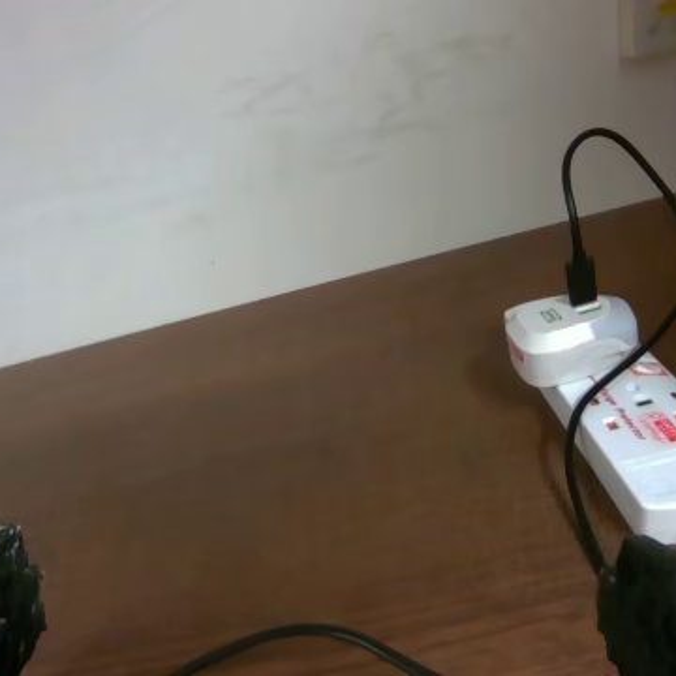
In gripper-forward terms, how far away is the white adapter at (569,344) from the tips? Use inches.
9.5 inches
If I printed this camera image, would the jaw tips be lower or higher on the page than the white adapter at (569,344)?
lower
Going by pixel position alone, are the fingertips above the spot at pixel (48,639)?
yes
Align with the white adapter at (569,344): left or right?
right
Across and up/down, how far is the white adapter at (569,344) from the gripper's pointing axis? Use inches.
5.4 inches right, 3.0 inches down
